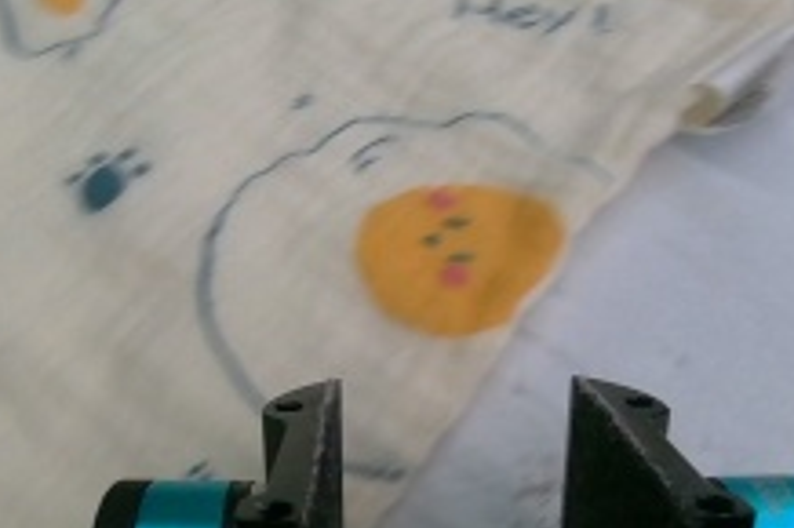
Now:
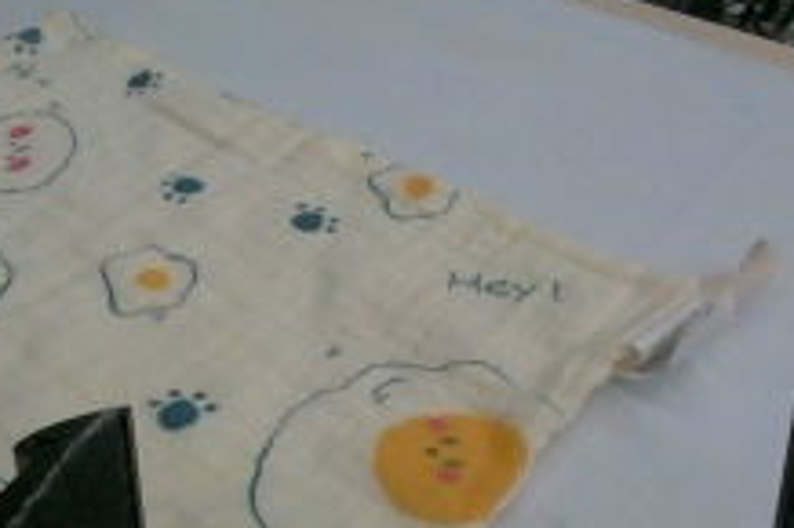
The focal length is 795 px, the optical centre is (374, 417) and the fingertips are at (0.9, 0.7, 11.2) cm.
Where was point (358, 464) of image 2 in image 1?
[336, 255]
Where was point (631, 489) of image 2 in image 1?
[706, 283]
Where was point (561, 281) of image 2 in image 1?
[609, 5]
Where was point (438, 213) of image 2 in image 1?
out of view
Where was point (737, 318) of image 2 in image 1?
out of view
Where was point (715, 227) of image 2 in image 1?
out of view
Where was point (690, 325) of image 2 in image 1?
[786, 59]
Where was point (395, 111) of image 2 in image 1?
out of view
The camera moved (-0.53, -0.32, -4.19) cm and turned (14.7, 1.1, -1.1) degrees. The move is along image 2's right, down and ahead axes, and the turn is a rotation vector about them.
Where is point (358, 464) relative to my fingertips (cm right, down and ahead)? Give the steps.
Match in image 1: (336, 255)
Lens distortion: small
Corrected for the turn = (336, 255) rotated by (-14.7, -1.1, 1.1) degrees = (323, 460)
Shift in x = 323 − 358 = -35 px
Pixels from centre = 323 − 374 = -51 px
Depth = (focal length × move right − pixels from centre × move ahead) / shift = (795 × (-0.53) − (-51) × (-4.19)) / (-35) = (-421.35 − 213.69) / (-35) = -635.04 / (-35) = 18.1 cm
Right of the camera = (x − centre x) × depth / focal length = (358 − 374) × 18.1 / 795 = -0.4 cm
Down from the camera = (y − centre y) × depth / focal length = (464 − 417) × 18.1 / 795 = 1.1 cm
Offset = (right, down, depth) − fingertips = (-0.4, 1.1, 18.1) − (0.9, 0.7, 11.2) = (-1.3, 0.4, 6.9) cm
Between the fingers? no
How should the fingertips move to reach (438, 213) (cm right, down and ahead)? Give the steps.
Match in image 1: out of view, so can't triangulate
Depth by eye ≈ 25.6 cm
Right of the camera = (x − centre x) × depth / focal length = (438 − 374) × 25.6 / 795 = 2.1 cm
Down from the camera = (y − centre y) × depth / focal length = (213 − 417) × 25.6 / 795 = -6.6 cm
Offset = (right, down, depth) − fingertips = (2.1, -6.6, 25.6) − (0.9, 0.7, 11.2) = (1.2, -7.3, 14.4) cm
Between the fingers? no
